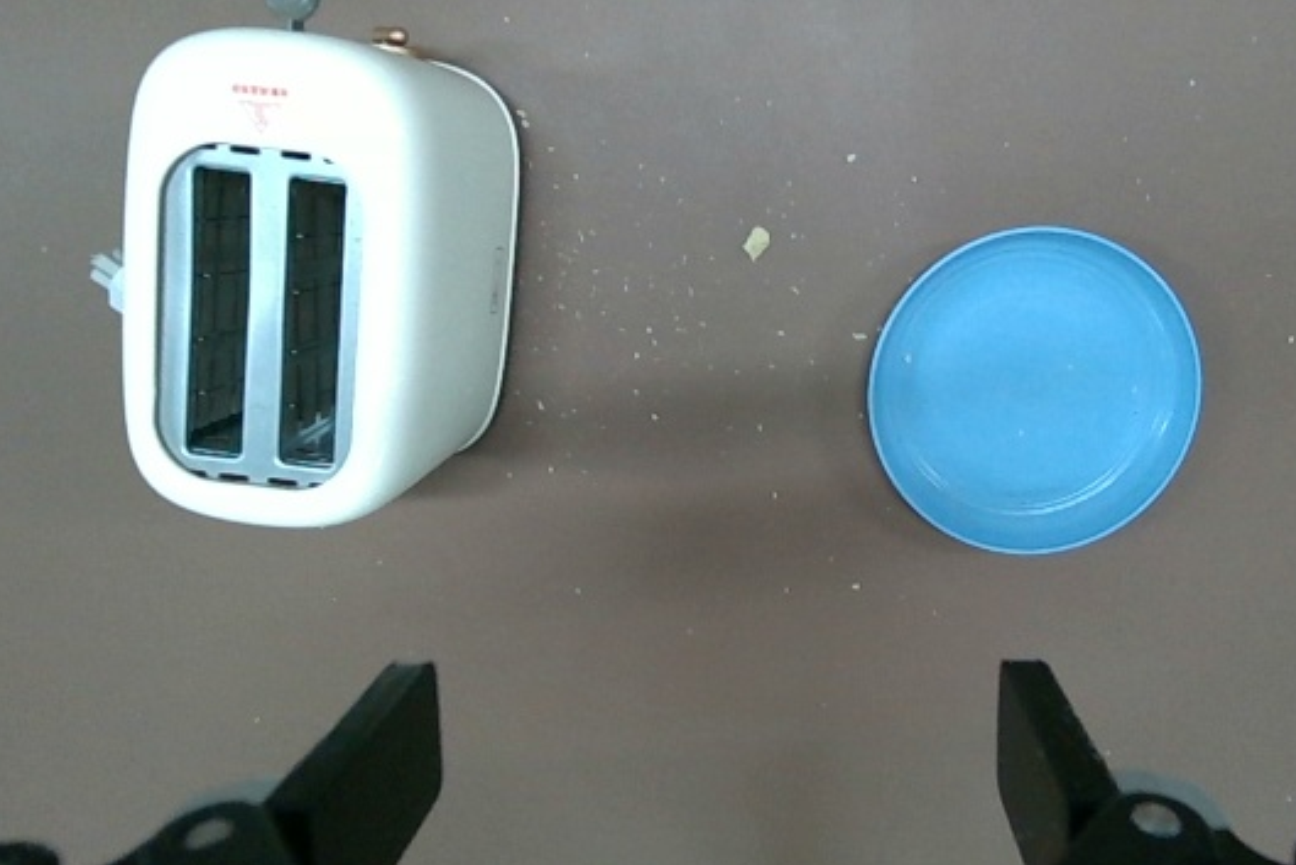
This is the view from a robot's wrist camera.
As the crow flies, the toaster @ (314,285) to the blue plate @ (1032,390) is 399 millimetres.
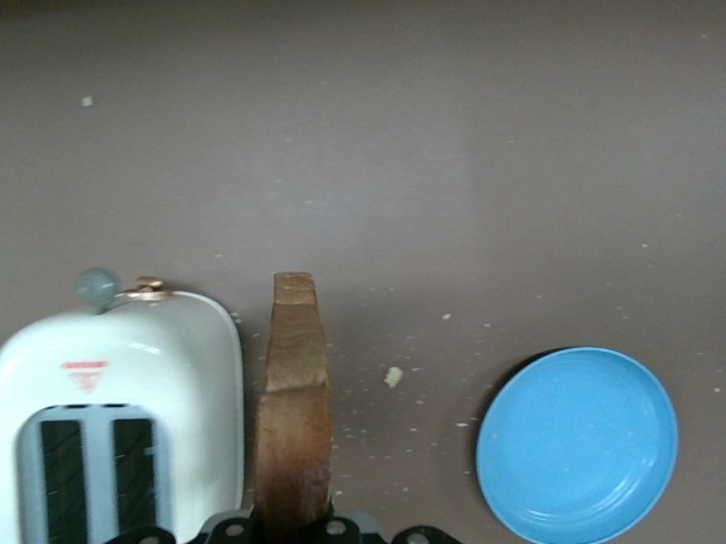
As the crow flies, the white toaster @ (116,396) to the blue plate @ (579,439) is 425 millimetres.
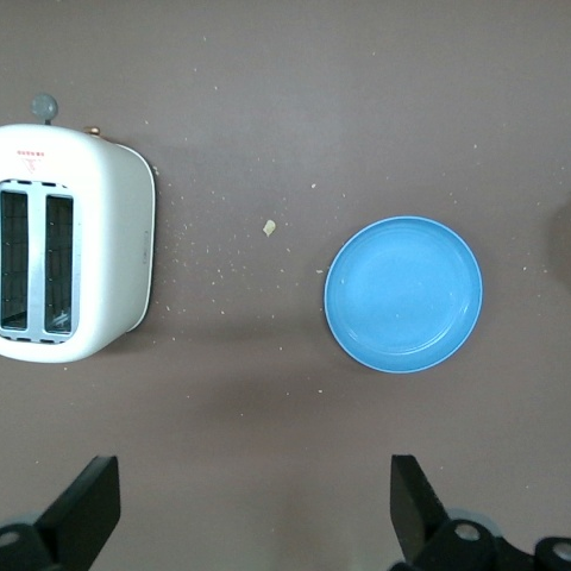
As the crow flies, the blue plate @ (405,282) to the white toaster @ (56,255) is 401 millimetres.
